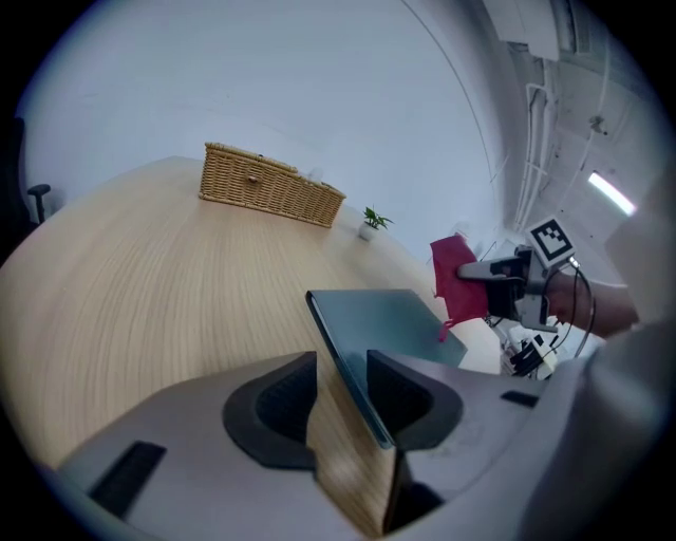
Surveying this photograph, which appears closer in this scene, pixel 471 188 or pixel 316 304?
pixel 316 304

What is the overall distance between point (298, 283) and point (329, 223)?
0.26 m

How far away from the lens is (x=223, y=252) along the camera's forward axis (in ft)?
0.50

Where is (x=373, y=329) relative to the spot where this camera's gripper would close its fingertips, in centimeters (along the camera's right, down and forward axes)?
(2.9, 1.0, 5.2)

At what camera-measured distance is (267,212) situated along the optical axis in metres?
0.29

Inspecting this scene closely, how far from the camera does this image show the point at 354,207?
102.0 cm

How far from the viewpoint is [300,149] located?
0.67 metres

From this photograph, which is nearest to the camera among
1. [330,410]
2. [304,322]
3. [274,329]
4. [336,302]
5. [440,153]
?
[330,410]

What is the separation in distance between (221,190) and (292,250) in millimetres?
183

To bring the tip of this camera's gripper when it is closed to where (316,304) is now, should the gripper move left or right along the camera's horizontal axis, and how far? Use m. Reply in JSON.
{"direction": "left", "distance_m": 0.030}

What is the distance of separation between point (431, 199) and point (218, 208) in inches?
63.42

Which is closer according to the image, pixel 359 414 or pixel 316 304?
pixel 359 414

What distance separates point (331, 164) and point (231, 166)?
71.8 cm

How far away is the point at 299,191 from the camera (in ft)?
1.00

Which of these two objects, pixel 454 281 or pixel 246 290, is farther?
pixel 454 281

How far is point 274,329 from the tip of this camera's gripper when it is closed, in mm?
62

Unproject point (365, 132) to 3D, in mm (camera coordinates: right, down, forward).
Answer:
(154, -786, 728)

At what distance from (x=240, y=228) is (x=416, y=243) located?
1.70 meters

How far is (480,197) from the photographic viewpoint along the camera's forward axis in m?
1.66

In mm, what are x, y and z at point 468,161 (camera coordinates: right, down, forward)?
(1344, -1136, 1171)

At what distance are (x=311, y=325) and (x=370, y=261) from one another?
243 mm

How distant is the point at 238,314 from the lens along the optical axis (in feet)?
0.37

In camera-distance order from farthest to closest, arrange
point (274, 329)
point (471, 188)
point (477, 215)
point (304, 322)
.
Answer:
1. point (477, 215)
2. point (471, 188)
3. point (304, 322)
4. point (274, 329)

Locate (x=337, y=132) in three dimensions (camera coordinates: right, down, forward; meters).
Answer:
(-0.008, -0.726, 0.678)

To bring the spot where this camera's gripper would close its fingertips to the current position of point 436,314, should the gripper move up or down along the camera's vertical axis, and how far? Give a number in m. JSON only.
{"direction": "down", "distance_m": 0.043}

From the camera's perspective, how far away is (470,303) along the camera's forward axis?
8.56 inches

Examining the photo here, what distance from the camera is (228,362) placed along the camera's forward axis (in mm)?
81
